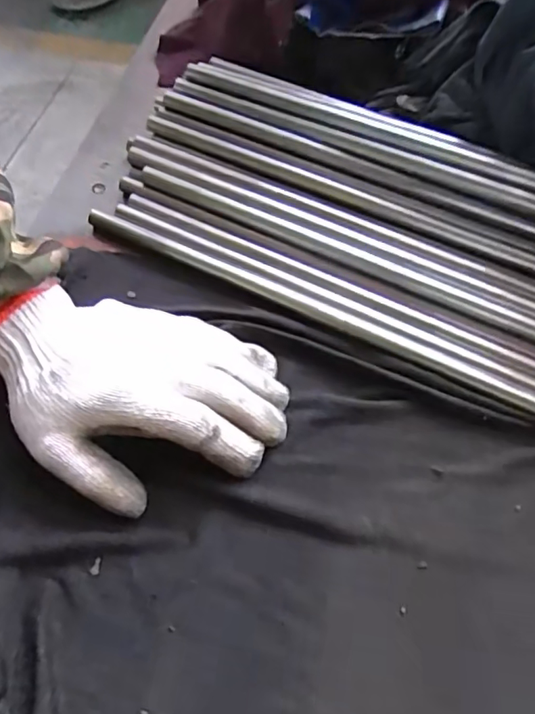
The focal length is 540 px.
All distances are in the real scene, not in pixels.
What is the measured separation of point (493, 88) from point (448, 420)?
26.3 cm

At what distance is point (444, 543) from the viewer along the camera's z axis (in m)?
0.315

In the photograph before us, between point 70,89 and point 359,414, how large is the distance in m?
1.441

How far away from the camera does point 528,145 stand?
39.9cm

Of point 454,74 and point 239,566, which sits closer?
point 239,566

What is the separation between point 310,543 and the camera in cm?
31.2

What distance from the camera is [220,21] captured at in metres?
0.533

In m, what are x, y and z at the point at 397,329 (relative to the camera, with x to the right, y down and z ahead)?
(0.087, -0.019, 0.371)

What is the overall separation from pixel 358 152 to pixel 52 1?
1637 millimetres

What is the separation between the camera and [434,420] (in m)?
0.347

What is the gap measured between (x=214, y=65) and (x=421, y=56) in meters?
0.180

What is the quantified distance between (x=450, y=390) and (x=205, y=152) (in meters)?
0.268

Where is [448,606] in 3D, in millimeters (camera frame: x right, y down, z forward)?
(96, 132, 301)

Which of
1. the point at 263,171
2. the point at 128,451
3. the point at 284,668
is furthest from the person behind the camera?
the point at 263,171

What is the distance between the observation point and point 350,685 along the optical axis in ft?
0.916

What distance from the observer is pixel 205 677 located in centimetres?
27.8

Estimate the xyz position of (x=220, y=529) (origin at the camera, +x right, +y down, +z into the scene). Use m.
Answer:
(-0.027, 0.098, 0.312)

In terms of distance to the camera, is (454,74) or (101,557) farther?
(454,74)

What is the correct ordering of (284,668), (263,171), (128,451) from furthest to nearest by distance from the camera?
(263,171), (128,451), (284,668)

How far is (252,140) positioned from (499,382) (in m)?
0.261

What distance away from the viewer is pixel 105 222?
0.404 m

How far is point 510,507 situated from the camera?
32.5 centimetres
